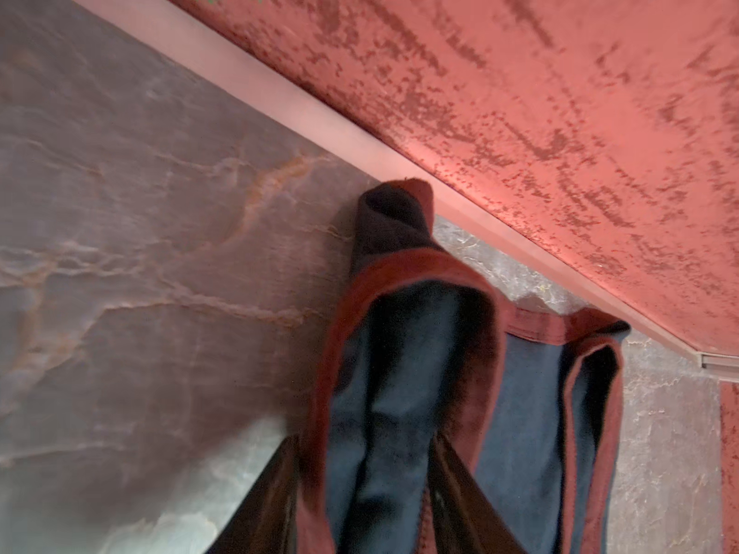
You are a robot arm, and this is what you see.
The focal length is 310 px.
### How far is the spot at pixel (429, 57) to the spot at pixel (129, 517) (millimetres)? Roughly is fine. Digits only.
165

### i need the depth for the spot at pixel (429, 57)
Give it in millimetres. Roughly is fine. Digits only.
112

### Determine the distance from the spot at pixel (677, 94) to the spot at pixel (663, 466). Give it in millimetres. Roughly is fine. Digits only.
378

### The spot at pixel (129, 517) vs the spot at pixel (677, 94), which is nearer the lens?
spot at pixel (129, 517)

